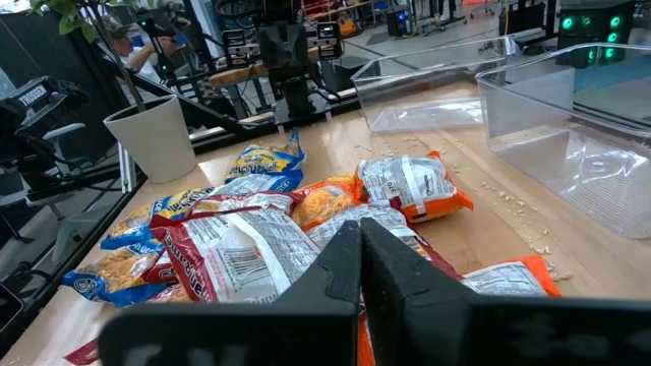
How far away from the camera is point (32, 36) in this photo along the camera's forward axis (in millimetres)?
2554

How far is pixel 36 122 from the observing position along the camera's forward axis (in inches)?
26.35

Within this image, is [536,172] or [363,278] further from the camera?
[536,172]

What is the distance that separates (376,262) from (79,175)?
0.874 m

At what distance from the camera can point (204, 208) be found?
36.3cm

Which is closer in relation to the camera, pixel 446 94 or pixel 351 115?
pixel 446 94

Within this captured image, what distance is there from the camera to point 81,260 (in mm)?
457

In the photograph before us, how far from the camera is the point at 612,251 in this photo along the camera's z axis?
25.8 cm

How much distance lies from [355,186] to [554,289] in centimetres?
20.9

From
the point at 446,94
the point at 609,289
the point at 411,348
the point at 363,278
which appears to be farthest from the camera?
the point at 446,94

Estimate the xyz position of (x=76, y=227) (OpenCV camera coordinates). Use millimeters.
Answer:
(-418, 73, 548)

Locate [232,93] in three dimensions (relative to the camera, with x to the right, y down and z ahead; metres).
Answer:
(-0.544, -0.533, 1.923)

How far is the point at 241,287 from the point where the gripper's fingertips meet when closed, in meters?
0.119

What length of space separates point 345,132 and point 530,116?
0.342 metres

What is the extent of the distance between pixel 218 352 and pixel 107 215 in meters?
0.631

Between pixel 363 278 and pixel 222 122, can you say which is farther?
pixel 222 122

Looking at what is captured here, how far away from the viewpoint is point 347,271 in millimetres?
69

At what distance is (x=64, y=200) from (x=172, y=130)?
0.345 metres

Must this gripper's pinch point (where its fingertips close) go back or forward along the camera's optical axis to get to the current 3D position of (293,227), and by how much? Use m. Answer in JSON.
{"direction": "forward", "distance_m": 0.147}

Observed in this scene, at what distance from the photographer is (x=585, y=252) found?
0.865 ft

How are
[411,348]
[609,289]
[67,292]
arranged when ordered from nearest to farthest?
[411,348] < [609,289] < [67,292]

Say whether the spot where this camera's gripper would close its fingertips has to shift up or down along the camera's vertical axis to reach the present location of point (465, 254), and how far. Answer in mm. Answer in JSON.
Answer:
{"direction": "down", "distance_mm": 45}

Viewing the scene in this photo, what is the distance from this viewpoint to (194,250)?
0.707 ft

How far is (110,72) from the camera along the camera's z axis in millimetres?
663

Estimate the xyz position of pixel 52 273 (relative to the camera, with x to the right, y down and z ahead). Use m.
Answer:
(-0.356, 0.117, 0.425)

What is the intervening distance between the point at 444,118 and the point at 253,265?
1.372 ft

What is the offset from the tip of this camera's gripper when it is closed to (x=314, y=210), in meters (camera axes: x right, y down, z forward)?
(-0.022, 0.010, 0.246)
